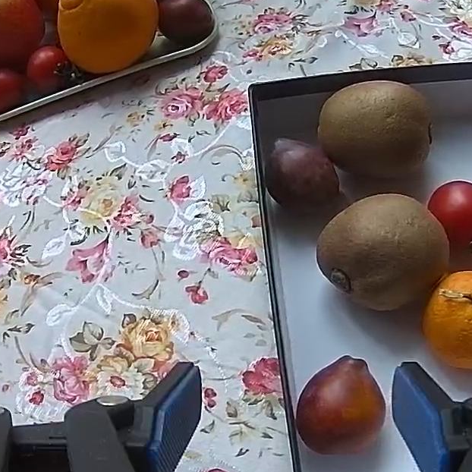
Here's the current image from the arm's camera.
(1) Is the small tray @ <161, 48> to the left or right of the reddish pear-shaped fruit @ <340, 414> in the image?
Solution: left
(2) Would carrying the small tray @ <161, 48> to the reddish pear-shaped fruit @ <340, 414> move it farther from the camera or closer to the camera?
Solution: closer
(3) In the displayed image, does the small tray @ <161, 48> lie down or up relative to the reddish pear-shaped fruit @ <340, 414>?
Solution: up
(4) Is a finger opening of 0.02m too small for the reddish pear-shaped fruit @ <340, 414>?
Solution: yes
